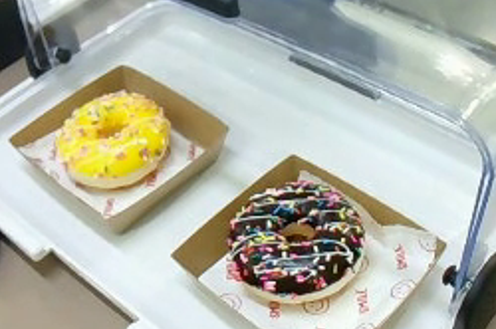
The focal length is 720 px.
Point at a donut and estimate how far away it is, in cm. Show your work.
Location: (298, 238)
Opposite edges: (233, 262), (362, 223)
Apparent size = √((362 - 233)² + (262 - 223)²) = 135 px
True size ≈ 9.3 cm
Depth = focal length · true size / apparent size = 720 · 9.3 / 135 = 49.6 cm
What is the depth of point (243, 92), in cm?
64.8
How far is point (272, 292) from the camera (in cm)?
47.0
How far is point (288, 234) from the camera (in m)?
0.49
